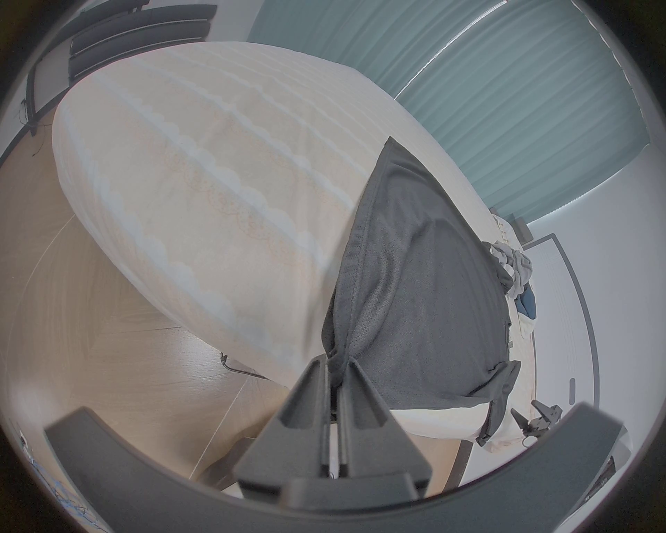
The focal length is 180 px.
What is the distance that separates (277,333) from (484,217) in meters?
1.131

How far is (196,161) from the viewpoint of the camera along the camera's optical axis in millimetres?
109

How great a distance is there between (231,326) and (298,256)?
0.066 meters

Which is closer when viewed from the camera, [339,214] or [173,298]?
[173,298]

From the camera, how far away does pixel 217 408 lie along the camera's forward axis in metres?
0.346

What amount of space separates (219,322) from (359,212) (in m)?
0.157

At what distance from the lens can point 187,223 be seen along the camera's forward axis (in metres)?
0.096

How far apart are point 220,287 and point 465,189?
0.997 meters

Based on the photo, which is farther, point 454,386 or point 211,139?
point 454,386

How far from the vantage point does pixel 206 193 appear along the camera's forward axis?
0.107 m

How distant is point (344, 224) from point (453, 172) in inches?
34.76

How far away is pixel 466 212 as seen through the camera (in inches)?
19.58

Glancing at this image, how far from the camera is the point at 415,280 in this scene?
19.6 cm

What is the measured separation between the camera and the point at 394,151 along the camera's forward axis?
30.8 centimetres

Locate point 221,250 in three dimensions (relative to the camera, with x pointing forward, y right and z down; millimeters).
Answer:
(104, -70, -10)

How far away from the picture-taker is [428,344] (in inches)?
6.87

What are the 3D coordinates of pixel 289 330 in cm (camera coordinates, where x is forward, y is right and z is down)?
(11.3, -2.8, 4.2)

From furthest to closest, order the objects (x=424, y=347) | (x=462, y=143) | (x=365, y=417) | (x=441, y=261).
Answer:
(x=462, y=143) → (x=441, y=261) → (x=424, y=347) → (x=365, y=417)

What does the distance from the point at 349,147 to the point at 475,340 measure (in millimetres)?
363

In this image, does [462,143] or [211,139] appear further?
[462,143]

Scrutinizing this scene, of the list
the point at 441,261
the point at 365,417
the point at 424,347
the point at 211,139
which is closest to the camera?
the point at 365,417

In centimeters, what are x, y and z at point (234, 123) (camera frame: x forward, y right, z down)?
(14.2, -10.1, -15.0)

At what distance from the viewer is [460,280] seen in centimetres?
26.2
